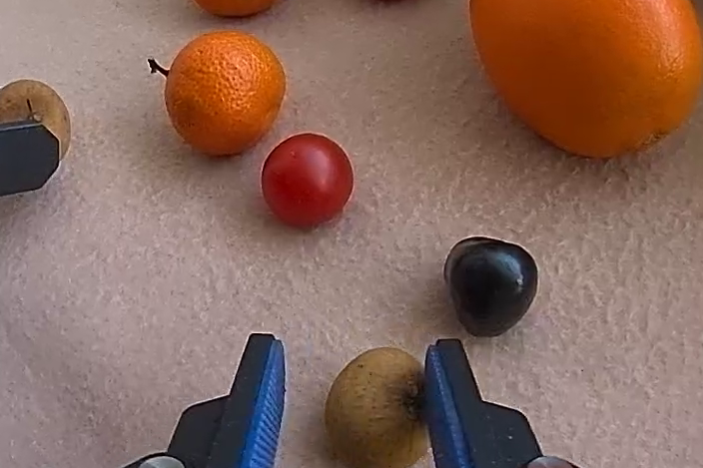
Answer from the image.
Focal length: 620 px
If crop_x is updated from the smaller brown fruit @ [24, 99]'s center x to the small dark fruit @ [490, 278]'s center x, does the crop move toward the left or right? right
Which half of the photo could you skip when looking for the small dark fruit @ [490, 278], left or right? left
